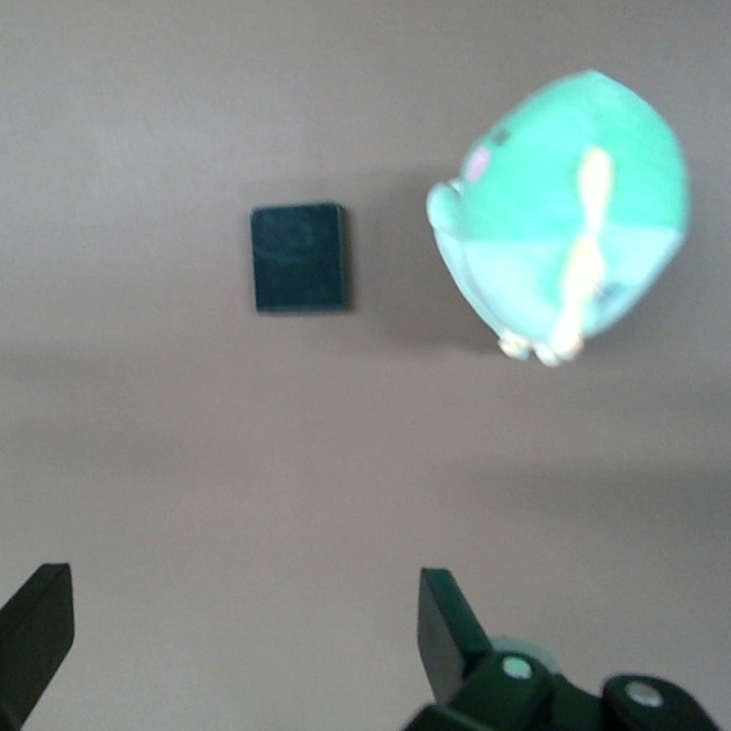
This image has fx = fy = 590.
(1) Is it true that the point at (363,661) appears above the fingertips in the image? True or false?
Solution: false
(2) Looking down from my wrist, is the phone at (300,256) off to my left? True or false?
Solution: false
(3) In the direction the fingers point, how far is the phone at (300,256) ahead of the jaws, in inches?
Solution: 12.1
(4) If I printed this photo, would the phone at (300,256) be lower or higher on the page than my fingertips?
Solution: higher
